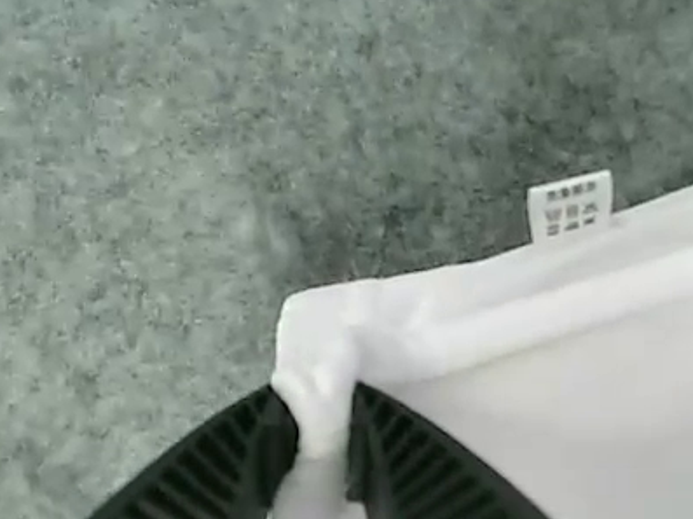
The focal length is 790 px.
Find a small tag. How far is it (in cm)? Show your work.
Position in the image: (569, 205)
Endpoints: (529, 218), (611, 199)
Apparent size = sqrt((611 - 529)^2 + (218 - 199)^2) = 84 px
Actual size: about 1.5 cm
Distance = focal length * actual size / apparent size = 790 * 1.5 / 84 = 14.1 cm
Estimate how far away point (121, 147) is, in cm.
16.2
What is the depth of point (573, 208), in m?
0.146
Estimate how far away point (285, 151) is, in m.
0.157
